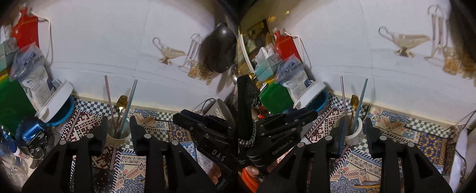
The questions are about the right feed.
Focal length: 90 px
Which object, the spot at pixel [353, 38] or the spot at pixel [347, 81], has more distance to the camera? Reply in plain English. The spot at pixel [347, 81], by depth.
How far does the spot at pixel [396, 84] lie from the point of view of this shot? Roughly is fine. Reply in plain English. 28 cm.
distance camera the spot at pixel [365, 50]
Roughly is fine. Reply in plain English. I'd estimate 25 cm.
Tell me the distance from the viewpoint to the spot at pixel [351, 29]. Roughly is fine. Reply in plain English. Looks like 21 cm.
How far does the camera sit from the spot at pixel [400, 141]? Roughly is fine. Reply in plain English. Roughly 28 cm from the viewpoint.
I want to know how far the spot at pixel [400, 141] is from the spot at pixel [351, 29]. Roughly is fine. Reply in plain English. Just about 41 cm.
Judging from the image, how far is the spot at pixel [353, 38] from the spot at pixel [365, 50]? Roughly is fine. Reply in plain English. approx 5 cm
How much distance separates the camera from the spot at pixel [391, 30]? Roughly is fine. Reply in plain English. 17 cm.
